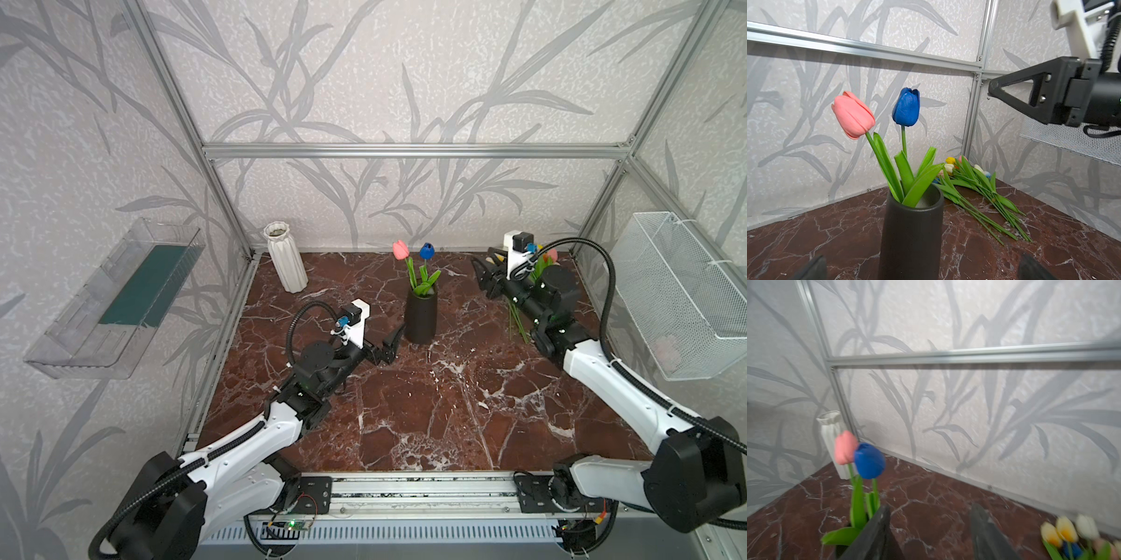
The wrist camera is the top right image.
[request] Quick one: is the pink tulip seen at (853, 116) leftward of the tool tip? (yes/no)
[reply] Yes
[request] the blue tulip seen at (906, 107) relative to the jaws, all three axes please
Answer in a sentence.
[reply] From the current fingertip position, the blue tulip seen at (906, 107) is reached by moving 16 mm to the left, 34 mm up and 169 mm forward.
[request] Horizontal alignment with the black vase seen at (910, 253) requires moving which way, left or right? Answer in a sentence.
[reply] Relative to the end effector, the black vase seen at (910, 253) falls on the left.
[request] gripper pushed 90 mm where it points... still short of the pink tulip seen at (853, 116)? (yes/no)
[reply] Yes
